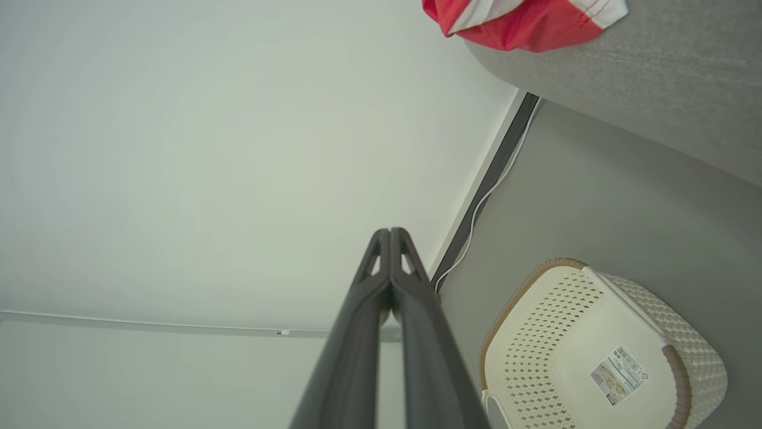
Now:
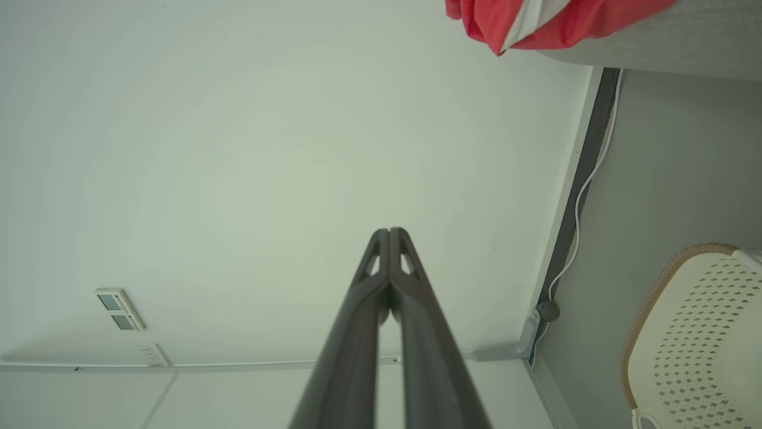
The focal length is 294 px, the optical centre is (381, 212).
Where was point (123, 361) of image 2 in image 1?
out of view
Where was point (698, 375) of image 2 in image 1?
[536, 367]
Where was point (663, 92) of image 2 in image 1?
[562, 130]
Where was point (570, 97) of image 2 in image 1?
[491, 114]
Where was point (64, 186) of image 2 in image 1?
out of view
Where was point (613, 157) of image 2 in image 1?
[512, 176]
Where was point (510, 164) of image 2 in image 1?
[429, 161]
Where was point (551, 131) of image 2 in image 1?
[469, 141]
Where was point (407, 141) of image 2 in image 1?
[338, 112]
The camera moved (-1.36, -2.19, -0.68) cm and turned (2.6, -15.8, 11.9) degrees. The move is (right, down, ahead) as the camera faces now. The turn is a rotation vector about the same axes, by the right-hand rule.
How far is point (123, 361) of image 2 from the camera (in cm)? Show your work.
In image 1: out of view, so can't triangulate
Depth by eye ≈ 88.5 cm
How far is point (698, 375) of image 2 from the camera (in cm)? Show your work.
In image 1: (536, 367)
Lens distortion: too large to triangulate
Depth by eye ≈ 39.1 cm
